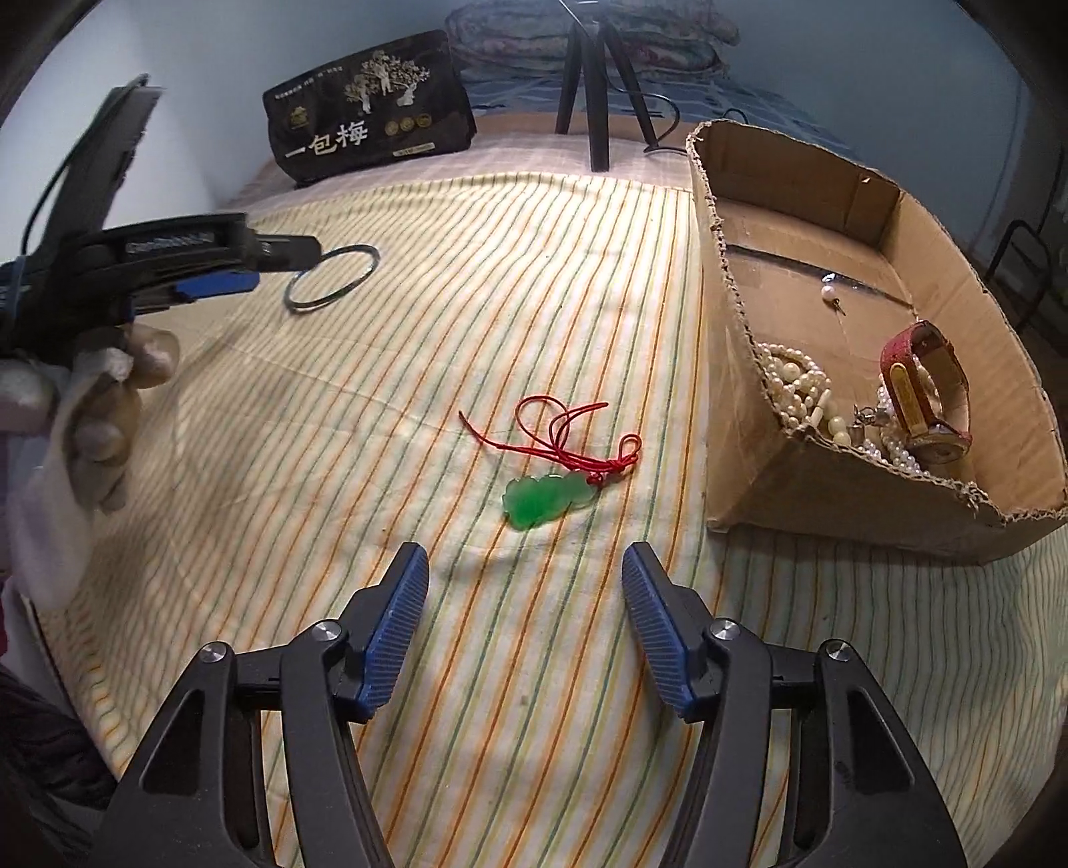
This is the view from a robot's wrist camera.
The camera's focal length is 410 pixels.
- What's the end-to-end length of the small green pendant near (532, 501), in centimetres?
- 2.9 centimetres
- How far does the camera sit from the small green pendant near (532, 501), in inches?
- 5.4 inches
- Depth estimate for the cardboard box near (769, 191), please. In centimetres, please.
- 21.4 centimetres
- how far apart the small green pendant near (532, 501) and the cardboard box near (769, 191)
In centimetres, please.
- 27.5 centimetres
